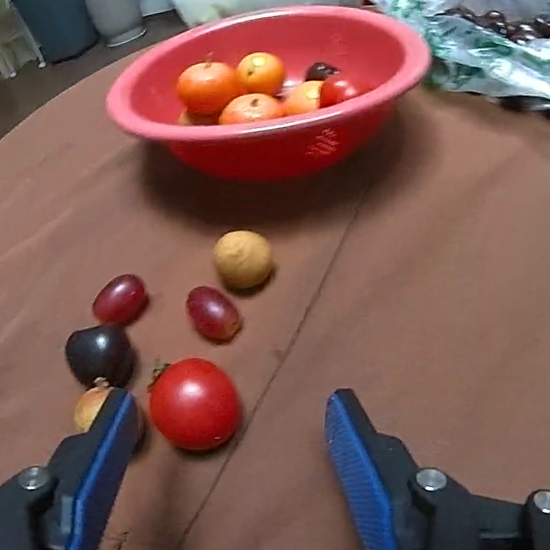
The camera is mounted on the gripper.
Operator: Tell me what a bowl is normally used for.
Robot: A bowl is normally used for holding food or other items.
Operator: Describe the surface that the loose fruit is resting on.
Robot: The fruit is resting on a brown surface with a visible crease or seam running across it.
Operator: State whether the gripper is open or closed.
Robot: It is open.
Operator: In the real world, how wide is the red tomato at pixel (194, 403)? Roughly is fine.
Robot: ~3 centimetres
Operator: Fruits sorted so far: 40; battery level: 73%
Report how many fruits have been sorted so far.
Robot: So far, 40 fruits have been sorted.
